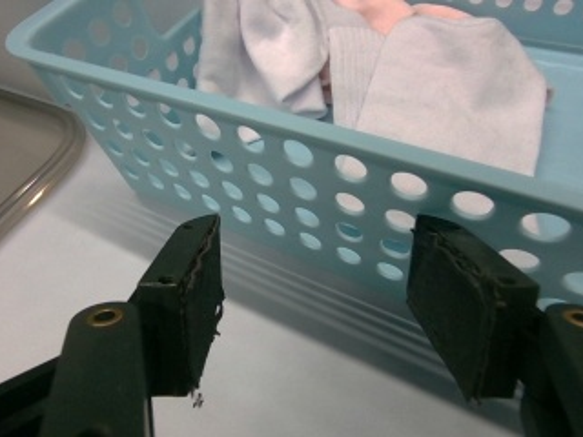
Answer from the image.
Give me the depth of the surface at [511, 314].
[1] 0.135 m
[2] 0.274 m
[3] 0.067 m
3
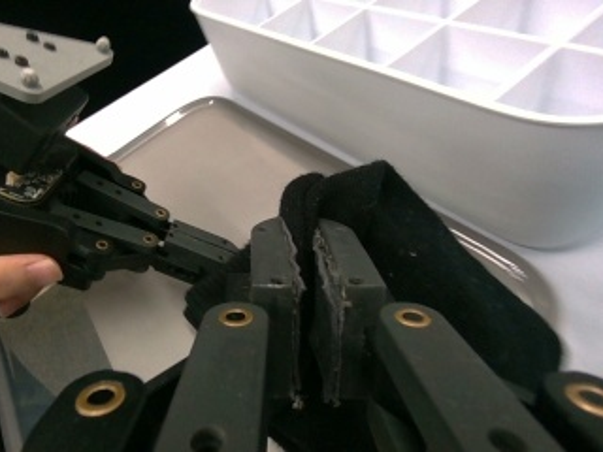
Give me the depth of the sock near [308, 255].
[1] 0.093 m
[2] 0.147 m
1
